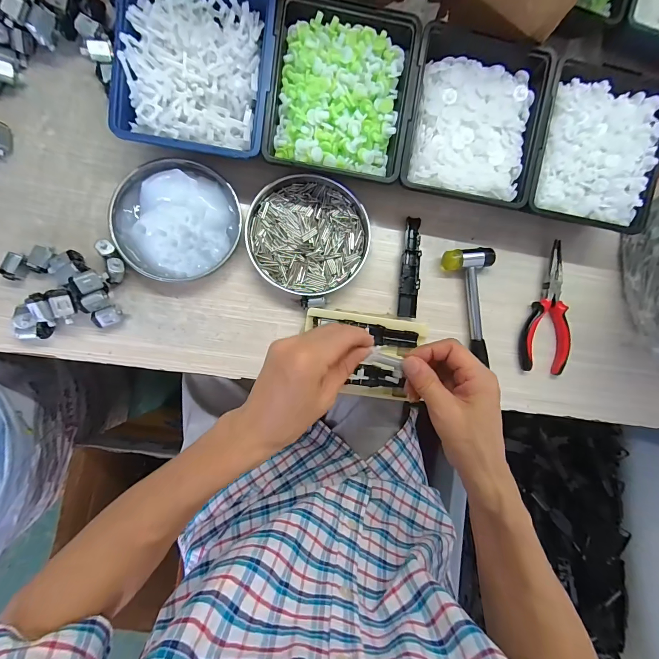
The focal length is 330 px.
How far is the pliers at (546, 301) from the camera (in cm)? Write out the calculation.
Opposite edges: (559, 240), (524, 371)
Physical size across the view ≈ 16.8 cm
Apparent size = sqrt((559 - 524)^2 + (371 - 240)^2) = 136 px
Distance from the camera = focal length * physical size / apparent size = 330 * 16.8 / 136 = 40.8 cm
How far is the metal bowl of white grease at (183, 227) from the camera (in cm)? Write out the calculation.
Opposite edges: (108, 220), (242, 220)
Physical size across the view ≈ 14.6 cm
Apparent size = 242 - 108 = 134 px
Distance from the camera = focal length * physical size / apparent size = 330 * 14.6 / 134 = 36.0 cm
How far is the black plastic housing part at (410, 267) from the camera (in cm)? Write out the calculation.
Opposite edges: (414, 217), (406, 318)
Physical size across the view ≈ 12.1 cm
Apparent size = sqrt((414 - 406)^2 + (318 - 217)^2) = 101 px
Distance from the camera = focal length * physical size / apparent size = 330 * 12.1 / 101 = 39.5 cm
